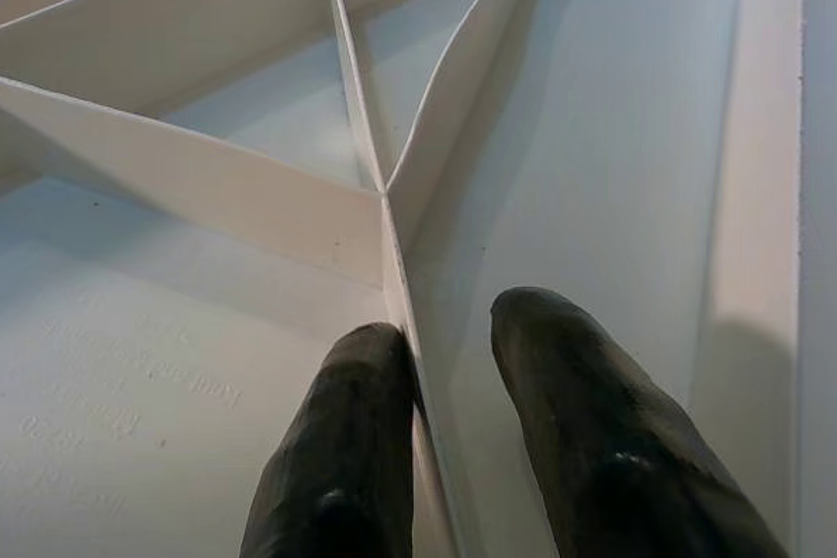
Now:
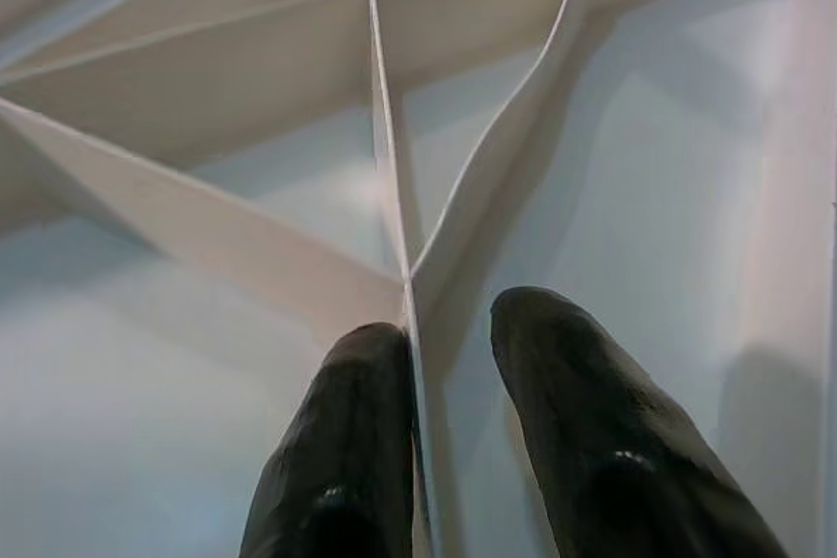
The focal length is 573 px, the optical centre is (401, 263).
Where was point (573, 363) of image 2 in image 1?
on the gripper
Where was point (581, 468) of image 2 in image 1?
on the gripper
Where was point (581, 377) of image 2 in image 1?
on the gripper
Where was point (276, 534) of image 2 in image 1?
on the gripper
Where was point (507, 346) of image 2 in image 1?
on the gripper
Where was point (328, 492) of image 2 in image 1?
on the gripper
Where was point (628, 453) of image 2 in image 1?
on the gripper
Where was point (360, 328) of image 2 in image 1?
on the gripper
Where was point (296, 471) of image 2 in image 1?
on the gripper
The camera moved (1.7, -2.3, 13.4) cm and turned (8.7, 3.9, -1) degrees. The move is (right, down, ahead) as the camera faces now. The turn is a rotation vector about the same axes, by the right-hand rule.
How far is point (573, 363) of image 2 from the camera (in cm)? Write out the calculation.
In image 1: it moves with the camera, so can't triangulate
Depth ~ 7.2 cm
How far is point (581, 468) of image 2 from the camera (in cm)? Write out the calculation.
In image 1: it moves with the camera, so can't triangulate
Depth ~ 6.3 cm
